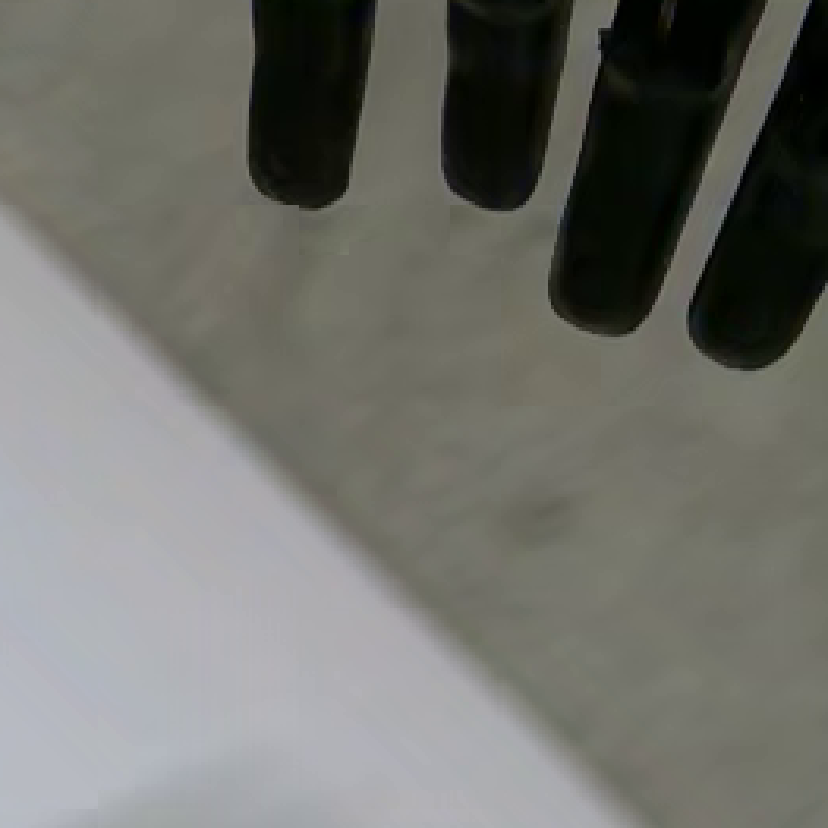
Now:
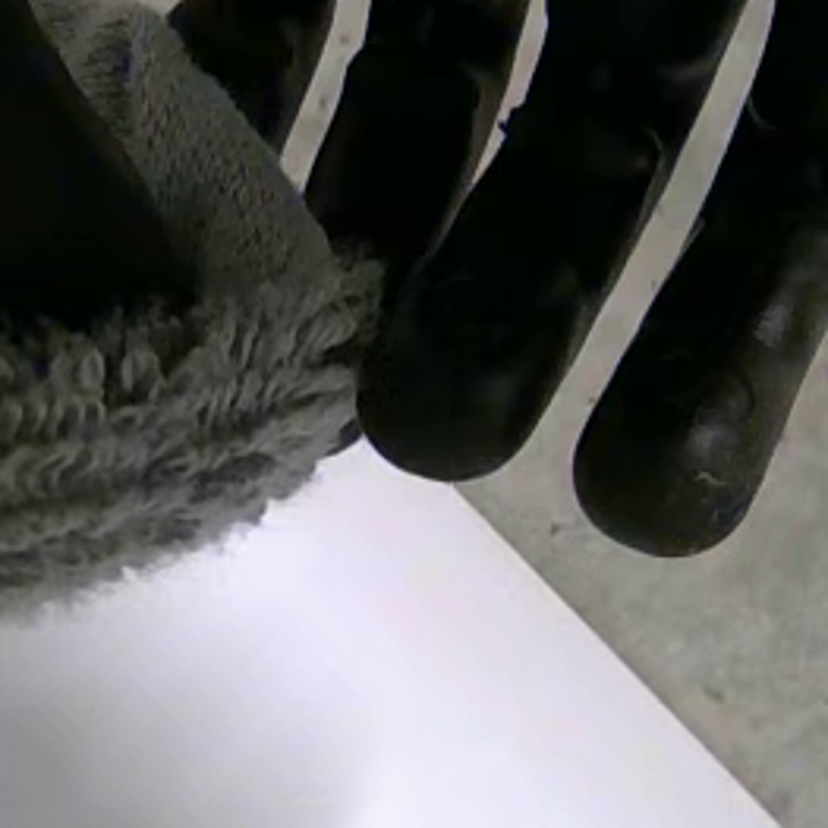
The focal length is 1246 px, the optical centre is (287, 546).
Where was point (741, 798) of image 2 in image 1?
out of view
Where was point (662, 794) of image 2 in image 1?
out of view
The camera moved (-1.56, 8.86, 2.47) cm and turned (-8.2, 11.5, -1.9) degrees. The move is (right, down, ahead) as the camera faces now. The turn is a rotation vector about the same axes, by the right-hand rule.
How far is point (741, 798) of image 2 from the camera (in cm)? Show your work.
Match in image 1: out of view, so can't triangulate
Estimated depth ≈ 50.7 cm
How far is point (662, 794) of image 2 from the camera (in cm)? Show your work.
Match in image 1: out of view, so can't triangulate
Estimated depth ≈ 44.9 cm
